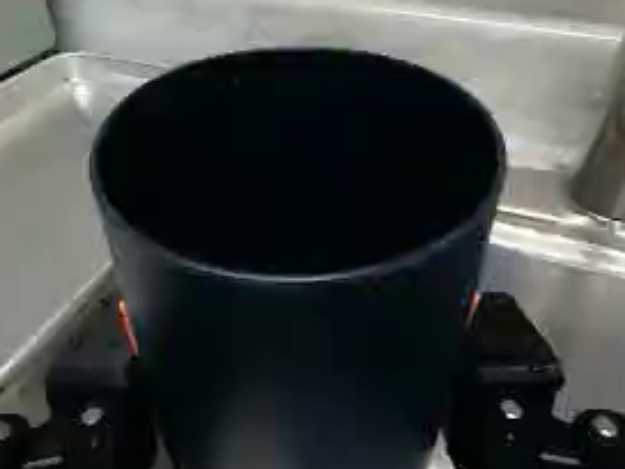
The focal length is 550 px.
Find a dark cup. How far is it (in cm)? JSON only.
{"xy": [299, 196], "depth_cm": 16.3}
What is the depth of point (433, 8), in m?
0.417
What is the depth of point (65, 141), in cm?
44.6
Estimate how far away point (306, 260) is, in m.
0.171
